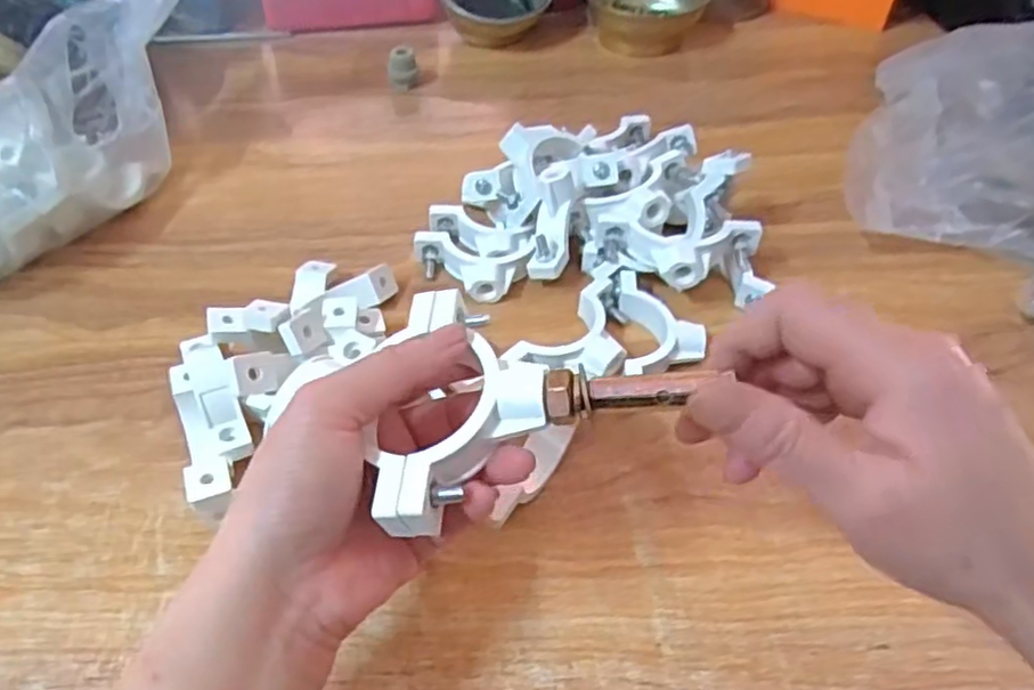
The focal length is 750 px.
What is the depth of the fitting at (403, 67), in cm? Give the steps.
Edge pixels: (404, 45), (404, 90)
Actual size ≈ 3.6 cm
Size in pixels = 90 - 45 = 45 px
Depth = focal length · actual size / size in pixels = 750 · 3.6 / 45 = 60.0 cm
